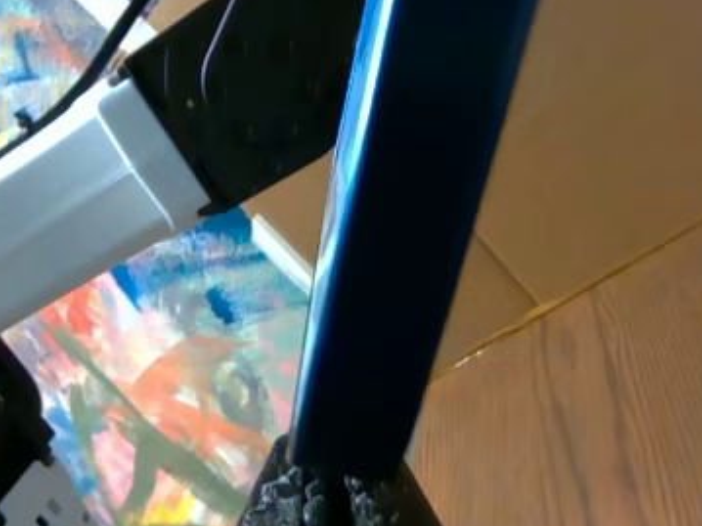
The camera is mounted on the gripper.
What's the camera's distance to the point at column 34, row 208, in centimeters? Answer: The point at column 34, row 208 sits about 21.2 cm away.
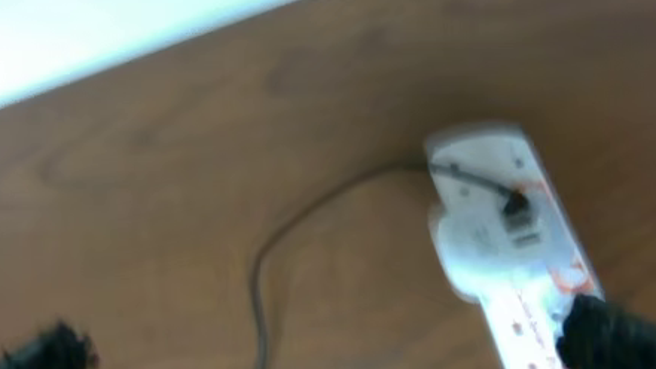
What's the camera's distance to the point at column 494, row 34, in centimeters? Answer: The point at column 494, row 34 sits about 39.2 cm away.
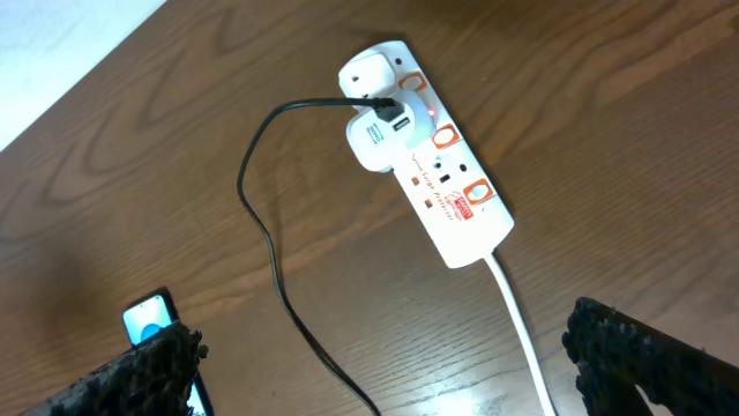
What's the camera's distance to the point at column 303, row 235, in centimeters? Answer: The point at column 303, row 235 sits about 38.3 cm away.
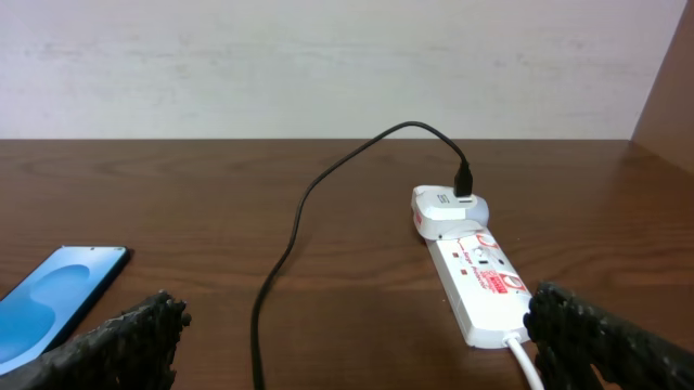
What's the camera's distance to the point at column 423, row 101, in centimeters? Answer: The point at column 423, row 101 sits about 59.3 cm away.
